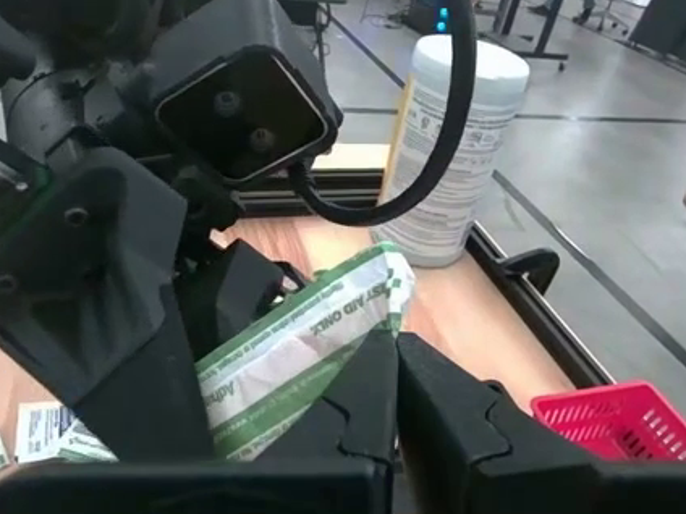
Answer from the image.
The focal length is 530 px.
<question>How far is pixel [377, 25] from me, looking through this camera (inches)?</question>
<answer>Looks like 181.7 in.</answer>
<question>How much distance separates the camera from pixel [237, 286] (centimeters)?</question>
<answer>Estimated at 18.5 cm.</answer>
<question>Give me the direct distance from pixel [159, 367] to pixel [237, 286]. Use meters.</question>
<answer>That's roughly 0.066 m.</answer>
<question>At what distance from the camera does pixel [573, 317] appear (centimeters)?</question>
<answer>It's 190.3 cm away.</answer>
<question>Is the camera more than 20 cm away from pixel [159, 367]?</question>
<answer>No.</answer>
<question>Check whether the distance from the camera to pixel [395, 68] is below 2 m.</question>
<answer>No.</answer>
